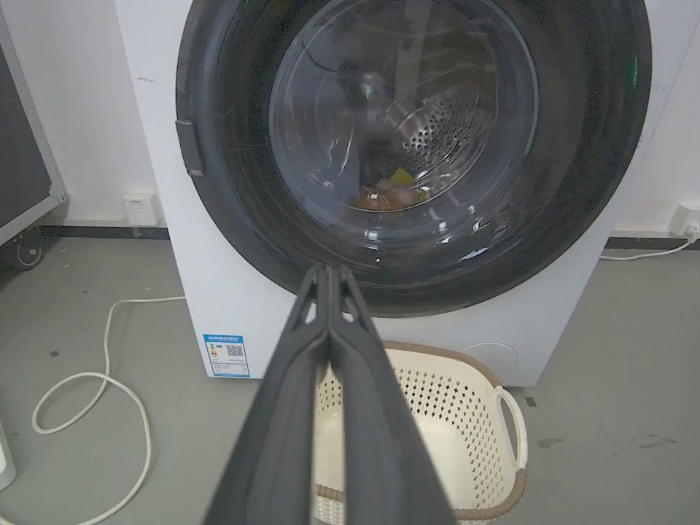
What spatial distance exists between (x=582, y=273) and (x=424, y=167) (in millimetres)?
282

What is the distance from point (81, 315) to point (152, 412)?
0.39 meters

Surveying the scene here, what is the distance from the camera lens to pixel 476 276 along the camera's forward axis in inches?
18.95

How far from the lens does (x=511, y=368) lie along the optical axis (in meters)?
0.64

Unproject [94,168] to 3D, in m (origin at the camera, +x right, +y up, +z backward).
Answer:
(-0.769, 0.282, -1.019)

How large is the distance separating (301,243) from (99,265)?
877 mm

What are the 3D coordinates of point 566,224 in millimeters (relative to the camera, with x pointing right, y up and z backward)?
(259, 46, -433)

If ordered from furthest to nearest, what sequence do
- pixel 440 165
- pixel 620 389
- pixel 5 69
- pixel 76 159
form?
1. pixel 76 159
2. pixel 5 69
3. pixel 620 389
4. pixel 440 165

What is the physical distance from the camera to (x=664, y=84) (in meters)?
0.38

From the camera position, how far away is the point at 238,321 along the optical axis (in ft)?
1.91

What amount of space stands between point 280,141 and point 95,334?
2.252 ft

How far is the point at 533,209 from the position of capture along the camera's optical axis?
1.419ft

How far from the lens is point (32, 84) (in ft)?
2.89

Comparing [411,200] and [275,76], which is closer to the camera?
[275,76]

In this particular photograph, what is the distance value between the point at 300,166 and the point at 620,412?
0.72 m

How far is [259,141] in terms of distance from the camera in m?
0.42

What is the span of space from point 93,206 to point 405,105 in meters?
1.11

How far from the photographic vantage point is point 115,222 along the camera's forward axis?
3.673 ft

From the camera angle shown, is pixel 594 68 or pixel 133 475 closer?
pixel 594 68

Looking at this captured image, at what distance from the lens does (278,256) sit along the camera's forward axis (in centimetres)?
47.2

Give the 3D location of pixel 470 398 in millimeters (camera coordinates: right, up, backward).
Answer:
(191, -217, -576)

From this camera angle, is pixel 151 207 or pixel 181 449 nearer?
pixel 181 449

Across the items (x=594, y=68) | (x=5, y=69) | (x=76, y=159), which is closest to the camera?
(x=594, y=68)
